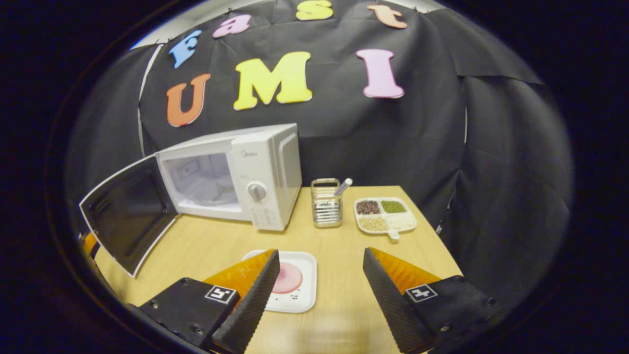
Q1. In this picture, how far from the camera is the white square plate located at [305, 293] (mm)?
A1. 227 millimetres.

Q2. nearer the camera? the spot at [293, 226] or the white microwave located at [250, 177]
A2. The white microwave located at [250, 177] is closest.

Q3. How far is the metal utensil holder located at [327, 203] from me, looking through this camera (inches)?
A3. Approximately 17.1 inches.

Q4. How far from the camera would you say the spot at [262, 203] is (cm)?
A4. 35.8 centimetres, roughly.

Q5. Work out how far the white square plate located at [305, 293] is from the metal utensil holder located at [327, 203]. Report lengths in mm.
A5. Just about 262 millimetres.

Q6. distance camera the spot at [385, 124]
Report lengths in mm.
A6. It's about 680 millimetres away.

